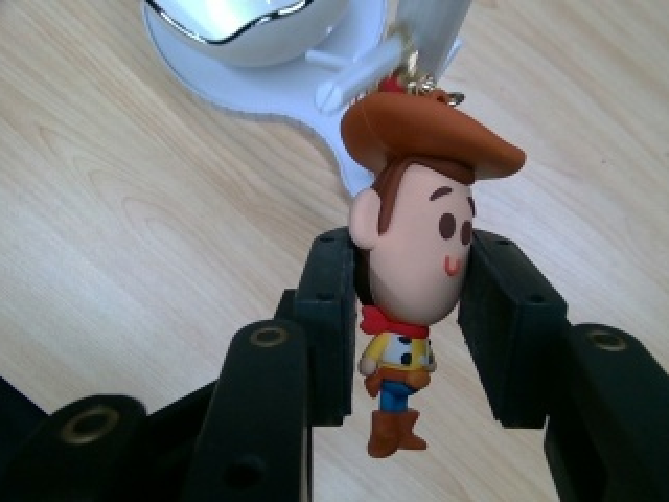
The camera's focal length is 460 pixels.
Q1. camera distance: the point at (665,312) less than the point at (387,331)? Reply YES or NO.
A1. NO.

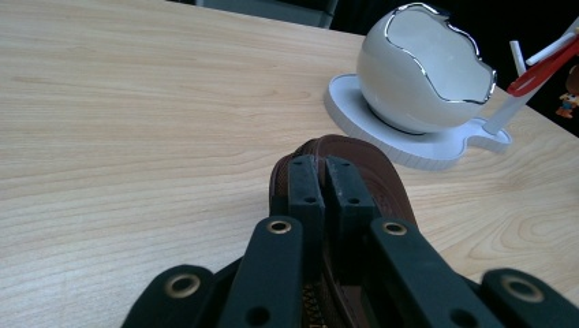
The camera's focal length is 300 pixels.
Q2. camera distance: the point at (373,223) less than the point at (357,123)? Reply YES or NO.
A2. YES.

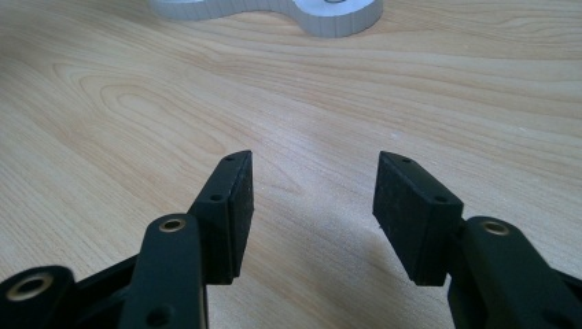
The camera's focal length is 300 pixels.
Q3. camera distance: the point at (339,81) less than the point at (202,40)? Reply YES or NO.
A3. YES.

